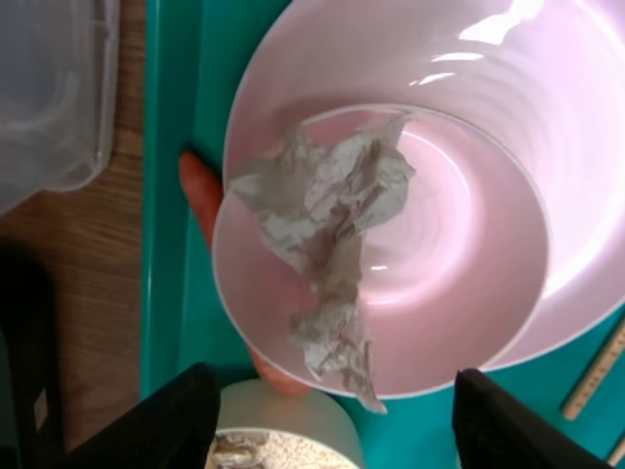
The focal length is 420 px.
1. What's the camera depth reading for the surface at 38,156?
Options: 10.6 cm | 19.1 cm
19.1 cm
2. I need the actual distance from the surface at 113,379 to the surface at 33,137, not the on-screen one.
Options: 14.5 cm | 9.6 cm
14.5 cm
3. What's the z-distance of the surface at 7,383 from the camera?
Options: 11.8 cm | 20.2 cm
20.2 cm
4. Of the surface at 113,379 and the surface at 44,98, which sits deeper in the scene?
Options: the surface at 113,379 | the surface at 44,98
the surface at 113,379
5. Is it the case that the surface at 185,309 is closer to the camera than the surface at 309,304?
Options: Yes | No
No
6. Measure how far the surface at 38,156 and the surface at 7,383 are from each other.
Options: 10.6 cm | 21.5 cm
10.6 cm
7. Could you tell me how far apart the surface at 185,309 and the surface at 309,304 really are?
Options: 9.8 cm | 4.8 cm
9.8 cm
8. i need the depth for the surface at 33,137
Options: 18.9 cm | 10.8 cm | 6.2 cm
18.9 cm
